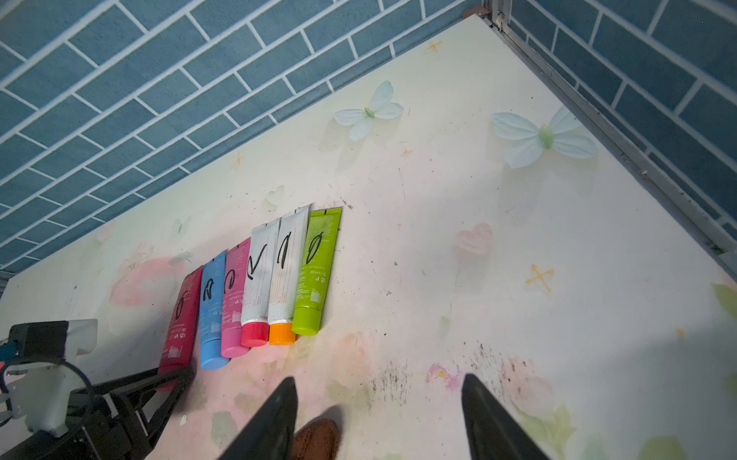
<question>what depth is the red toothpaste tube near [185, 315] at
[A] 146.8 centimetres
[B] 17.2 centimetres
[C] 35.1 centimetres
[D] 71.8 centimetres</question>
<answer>[C]</answer>
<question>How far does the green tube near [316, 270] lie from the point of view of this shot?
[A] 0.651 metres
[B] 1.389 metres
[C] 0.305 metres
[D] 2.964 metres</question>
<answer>[C]</answer>
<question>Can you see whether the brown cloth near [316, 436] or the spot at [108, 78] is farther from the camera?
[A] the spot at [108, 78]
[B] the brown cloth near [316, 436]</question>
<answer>[A]</answer>
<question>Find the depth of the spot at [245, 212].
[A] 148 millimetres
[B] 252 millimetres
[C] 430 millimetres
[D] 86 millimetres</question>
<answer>[C]</answer>
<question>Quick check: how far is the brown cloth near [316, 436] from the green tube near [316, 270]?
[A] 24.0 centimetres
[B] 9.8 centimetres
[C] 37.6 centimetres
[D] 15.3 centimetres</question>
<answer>[D]</answer>
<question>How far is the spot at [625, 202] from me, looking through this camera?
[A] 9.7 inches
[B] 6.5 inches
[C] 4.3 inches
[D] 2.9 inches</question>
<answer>[A]</answer>
